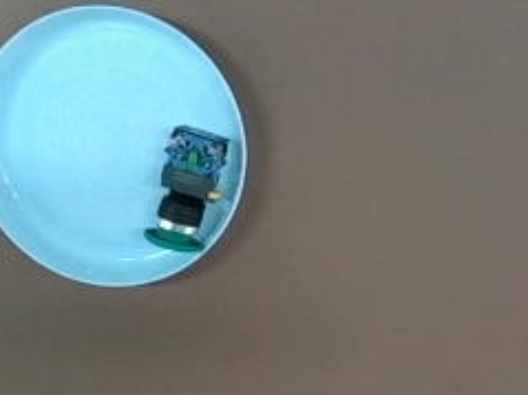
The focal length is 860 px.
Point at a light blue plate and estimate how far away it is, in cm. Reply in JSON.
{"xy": [78, 104], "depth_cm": 57.0}
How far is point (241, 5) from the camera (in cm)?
55.2
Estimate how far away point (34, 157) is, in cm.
58.0
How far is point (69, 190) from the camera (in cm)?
58.5
